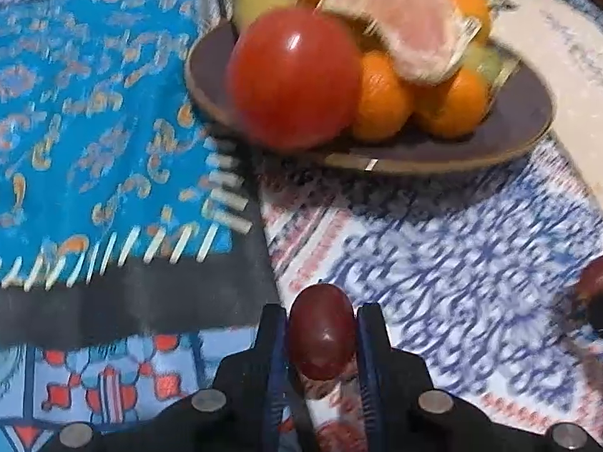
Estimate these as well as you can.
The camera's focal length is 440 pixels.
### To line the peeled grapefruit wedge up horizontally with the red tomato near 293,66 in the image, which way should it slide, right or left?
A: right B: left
B

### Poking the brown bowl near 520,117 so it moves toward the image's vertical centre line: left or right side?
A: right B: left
A

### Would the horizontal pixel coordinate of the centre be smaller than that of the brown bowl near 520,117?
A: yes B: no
A

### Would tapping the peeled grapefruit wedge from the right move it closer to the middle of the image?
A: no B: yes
B

